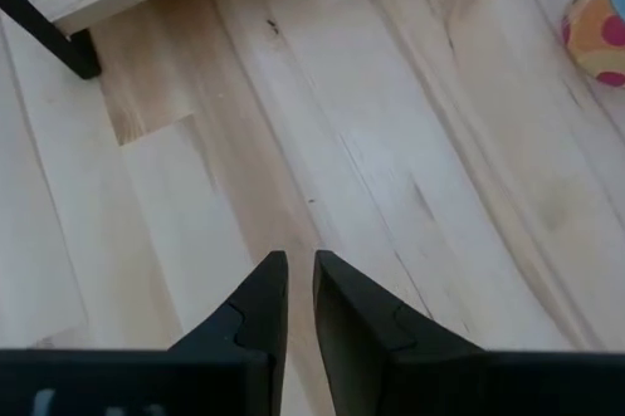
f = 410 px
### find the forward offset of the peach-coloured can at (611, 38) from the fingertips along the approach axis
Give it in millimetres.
94 mm.

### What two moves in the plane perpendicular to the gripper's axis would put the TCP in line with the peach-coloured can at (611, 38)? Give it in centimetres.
14 cm to the right; 6 cm up.

